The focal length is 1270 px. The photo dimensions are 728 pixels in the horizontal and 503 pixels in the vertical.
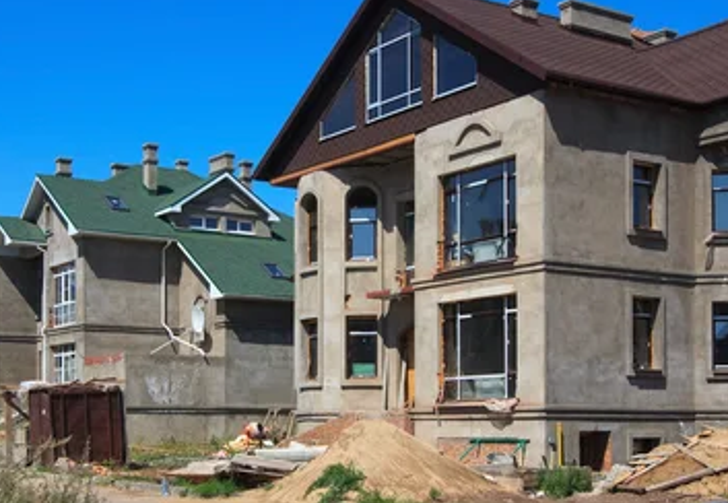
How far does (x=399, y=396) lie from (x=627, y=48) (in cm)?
1021

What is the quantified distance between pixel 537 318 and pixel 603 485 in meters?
4.60

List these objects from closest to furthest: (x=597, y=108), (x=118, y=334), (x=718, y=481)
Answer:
(x=718, y=481) → (x=597, y=108) → (x=118, y=334)

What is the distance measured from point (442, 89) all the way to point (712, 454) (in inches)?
442

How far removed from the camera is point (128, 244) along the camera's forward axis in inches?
1769

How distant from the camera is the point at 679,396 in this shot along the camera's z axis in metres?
28.1

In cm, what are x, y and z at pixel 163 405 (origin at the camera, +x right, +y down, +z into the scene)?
(-626, 480, 3933)

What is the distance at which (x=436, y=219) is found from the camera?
29.2 m

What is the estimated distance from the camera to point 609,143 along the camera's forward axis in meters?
27.5

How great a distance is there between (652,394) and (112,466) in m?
12.7

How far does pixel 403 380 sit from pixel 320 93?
7.89 m

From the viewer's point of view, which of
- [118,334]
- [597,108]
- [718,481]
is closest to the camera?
[718,481]

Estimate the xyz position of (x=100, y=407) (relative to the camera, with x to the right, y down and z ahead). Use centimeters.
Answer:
(-639, 376, 3037)

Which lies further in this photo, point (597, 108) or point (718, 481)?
point (597, 108)

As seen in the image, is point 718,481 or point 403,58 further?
point 403,58

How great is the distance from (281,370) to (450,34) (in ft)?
55.0

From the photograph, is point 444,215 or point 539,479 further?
point 444,215

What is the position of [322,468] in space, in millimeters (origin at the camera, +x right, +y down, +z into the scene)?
(-735, 3880, 22457)

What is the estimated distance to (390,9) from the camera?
31376 mm

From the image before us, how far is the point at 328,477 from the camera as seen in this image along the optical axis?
2200cm

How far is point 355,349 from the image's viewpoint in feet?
108

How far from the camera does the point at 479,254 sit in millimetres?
28169

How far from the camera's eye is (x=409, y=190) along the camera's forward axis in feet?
105
